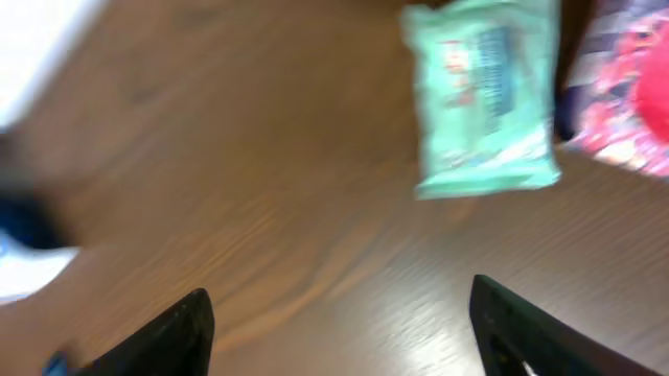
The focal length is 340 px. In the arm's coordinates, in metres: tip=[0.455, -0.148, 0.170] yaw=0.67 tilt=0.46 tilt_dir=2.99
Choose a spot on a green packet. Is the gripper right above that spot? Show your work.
Green packet: pixel (483, 99)
Going straight down, the gripper lands at: (406, 212)
Error right in the picture: about 0.048 m
Error up in the picture: about 0.077 m
Picture right, in the arm's axes = (cos(yaw), sin(yaw)) = (cos(0.67), sin(0.67)) = (0.784, 0.621)
Picture up, in the arm's axes = (-sin(yaw), cos(yaw)) = (-0.621, 0.784)
Move = error right * picture right + error up * picture up = 0.048 * (0.784, 0.621) + 0.077 * (-0.621, 0.784) = (-0.010, 0.090) m
Target = tip + move = (0.455, -0.148) + (-0.010, 0.090) = (0.445, -0.058) m
Length of the move = sqrt((-0.010)^2 + 0.090^2) = 0.091 m
Lined up (within 0.02 m)? 0.091 >= 0.02, so no
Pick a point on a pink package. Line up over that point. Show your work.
Pink package: pixel (627, 95)
Going straight down, the gripper lands at: (406, 212)
Error right in the picture: about 0.106 m
Error up in the picture: about 0.071 m
Picture right, in the arm's axes = (cos(yaw), sin(yaw)) = (cos(0.67), sin(0.67)) = (0.784, 0.621)
Picture up, in the arm's axes = (-sin(yaw), cos(yaw)) = (-0.621, 0.784)
Move = error right * picture right + error up * picture up = 0.106 * (0.784, 0.621) + 0.071 * (-0.621, 0.784) = (0.039, 0.121) m
Target = tip + move = (0.455, -0.148) + (0.039, 0.121) = (0.494, -0.027) m
Length of the move = sqrt(0.039^2 + 0.121^2) = 0.127 m
Lined up before the move (within 0.02 m)? 0.127 >= 0.02, so no
